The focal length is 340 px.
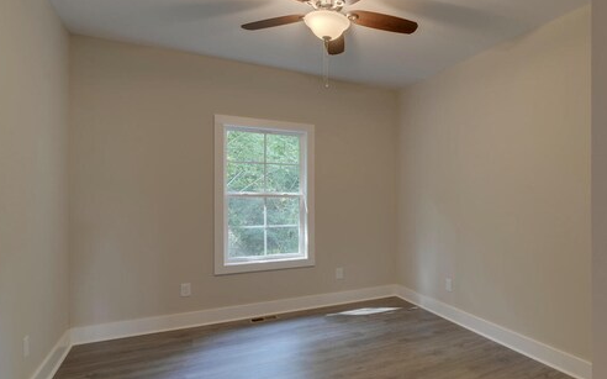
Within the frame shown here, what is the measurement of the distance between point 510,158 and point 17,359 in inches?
144

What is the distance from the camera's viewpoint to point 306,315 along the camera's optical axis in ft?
11.8

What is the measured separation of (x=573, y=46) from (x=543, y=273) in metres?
1.68

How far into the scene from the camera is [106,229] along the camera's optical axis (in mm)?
3201

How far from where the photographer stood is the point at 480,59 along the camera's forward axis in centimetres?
311

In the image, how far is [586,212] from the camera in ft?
7.23

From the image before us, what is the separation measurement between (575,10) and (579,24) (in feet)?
0.36

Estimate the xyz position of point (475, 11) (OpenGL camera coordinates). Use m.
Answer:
(1.25, 1.28, -2.43)

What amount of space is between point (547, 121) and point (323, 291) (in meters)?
2.74

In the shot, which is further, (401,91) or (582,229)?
(401,91)

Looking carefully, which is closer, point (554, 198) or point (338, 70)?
point (554, 198)

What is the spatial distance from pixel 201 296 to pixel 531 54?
3.62 m

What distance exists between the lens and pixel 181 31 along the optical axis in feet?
9.86

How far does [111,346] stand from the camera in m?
3.01

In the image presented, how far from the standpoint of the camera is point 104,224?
126 inches

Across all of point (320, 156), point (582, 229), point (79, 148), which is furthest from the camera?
point (320, 156)

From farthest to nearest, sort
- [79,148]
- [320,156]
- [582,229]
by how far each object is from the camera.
[320,156]
[79,148]
[582,229]

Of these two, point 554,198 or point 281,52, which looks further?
point 281,52

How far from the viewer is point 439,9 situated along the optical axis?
2425mm

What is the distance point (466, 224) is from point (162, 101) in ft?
10.2

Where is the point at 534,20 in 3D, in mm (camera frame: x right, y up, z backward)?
(1740, 1266, -2479)

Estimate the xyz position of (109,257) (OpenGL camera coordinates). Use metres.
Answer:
(-1.69, -0.61, -3.20)

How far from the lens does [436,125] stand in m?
3.65
